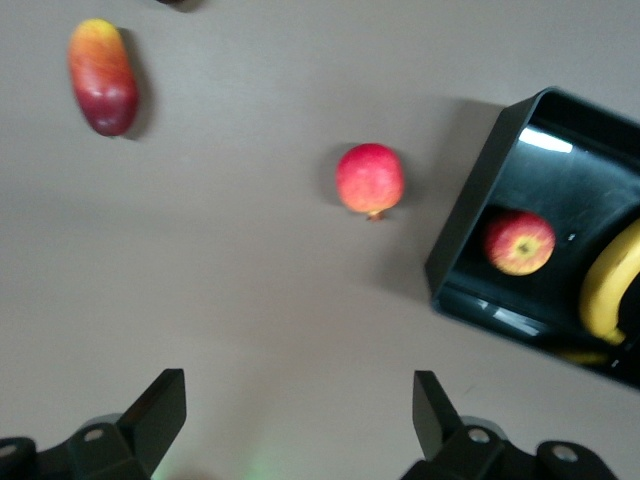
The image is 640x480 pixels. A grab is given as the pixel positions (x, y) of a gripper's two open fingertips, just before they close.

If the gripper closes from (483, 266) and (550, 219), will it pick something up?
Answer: Yes

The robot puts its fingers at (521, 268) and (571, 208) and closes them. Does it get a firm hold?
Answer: No

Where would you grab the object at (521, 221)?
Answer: [[487, 268], [538, 205]]

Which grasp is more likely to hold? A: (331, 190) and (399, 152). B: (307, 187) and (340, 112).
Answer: A

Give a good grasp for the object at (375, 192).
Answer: [[331, 194], [406, 162]]

